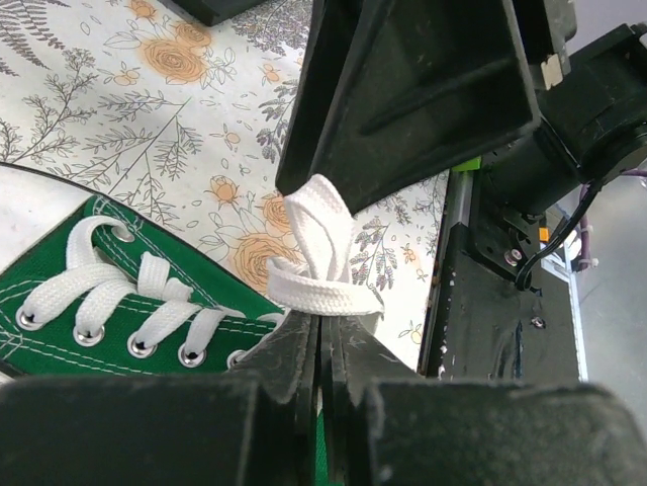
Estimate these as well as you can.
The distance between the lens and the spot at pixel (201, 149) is 28.0 cm.
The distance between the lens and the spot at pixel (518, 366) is 29.5 cm.
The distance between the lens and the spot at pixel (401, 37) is 12.5 cm.
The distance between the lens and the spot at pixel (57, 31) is 28.0 cm.
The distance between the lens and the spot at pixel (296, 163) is 17.4 cm.
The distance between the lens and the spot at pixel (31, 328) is 14.4 cm.
